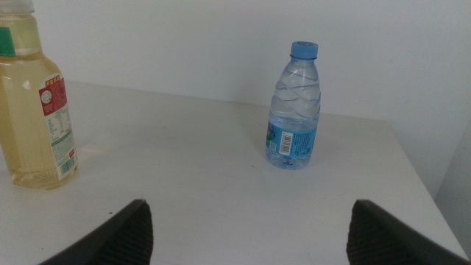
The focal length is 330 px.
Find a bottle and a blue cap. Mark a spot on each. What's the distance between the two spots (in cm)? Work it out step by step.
Bottle: pixel (295, 107), depth ≈ 41.7 cm
Blue cap: pixel (303, 48), depth ≈ 38.0 cm
Difference in the image plane ≈ 6.4 cm
Depth difference = 41.7 - 38.0 = 3.7 cm
Straight-line distance = sqrt(difference in the image plane^2 + depth difference^2) = sqrt(6.4^2 + 3.7^2) = 7.4 cm
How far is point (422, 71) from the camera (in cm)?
58.4
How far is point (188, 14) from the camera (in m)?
0.592
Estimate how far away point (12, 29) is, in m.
0.302
